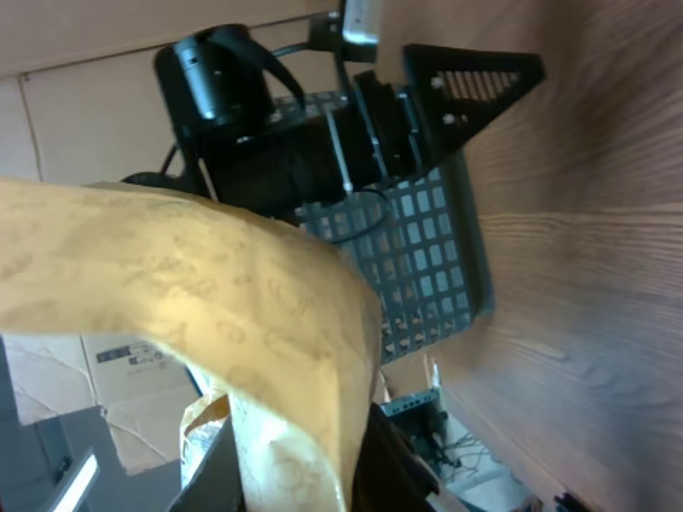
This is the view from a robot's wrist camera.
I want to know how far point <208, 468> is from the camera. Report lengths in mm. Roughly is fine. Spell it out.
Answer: sixty-three millimetres
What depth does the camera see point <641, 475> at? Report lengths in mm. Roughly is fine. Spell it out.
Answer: four hundred fifty-nine millimetres
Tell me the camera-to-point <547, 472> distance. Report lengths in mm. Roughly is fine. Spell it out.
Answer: six hundred thirty-one millimetres
